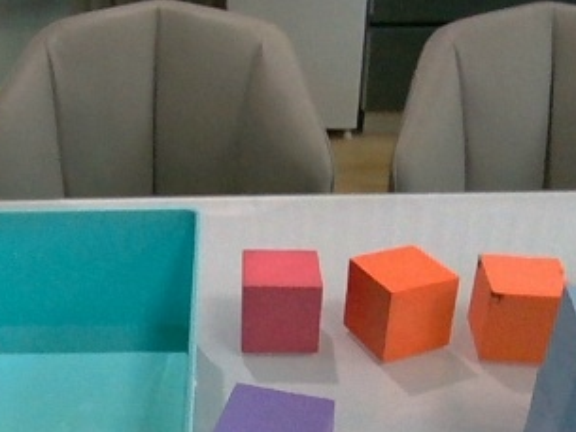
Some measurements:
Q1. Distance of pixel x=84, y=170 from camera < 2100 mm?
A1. yes

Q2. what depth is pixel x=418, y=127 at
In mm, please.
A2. I'd say 998 mm.

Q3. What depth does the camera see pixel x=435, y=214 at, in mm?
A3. Looks like 828 mm.

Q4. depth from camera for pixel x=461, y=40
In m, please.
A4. About 1.053 m.

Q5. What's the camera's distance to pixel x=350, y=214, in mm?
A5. That's 822 mm.

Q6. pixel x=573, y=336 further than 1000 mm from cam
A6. no

